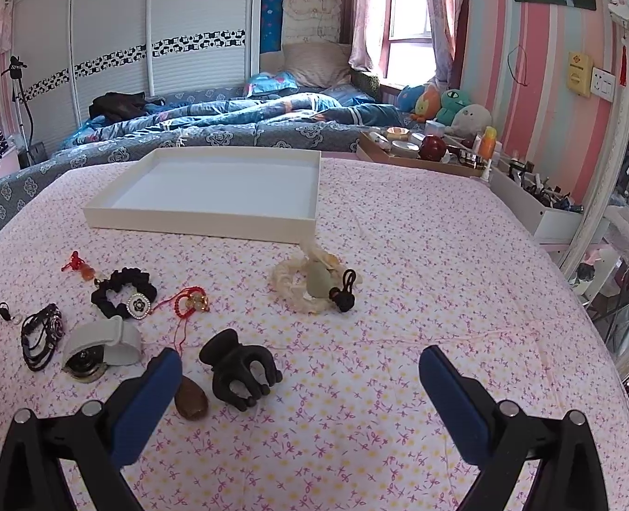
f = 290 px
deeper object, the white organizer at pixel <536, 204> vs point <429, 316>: white organizer at pixel <536, 204>
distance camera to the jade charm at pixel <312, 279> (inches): 9.9
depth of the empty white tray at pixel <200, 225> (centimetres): 31.8
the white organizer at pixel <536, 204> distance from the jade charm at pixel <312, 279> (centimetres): 62.0
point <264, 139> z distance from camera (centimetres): 81.0
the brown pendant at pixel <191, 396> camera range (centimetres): 17.0
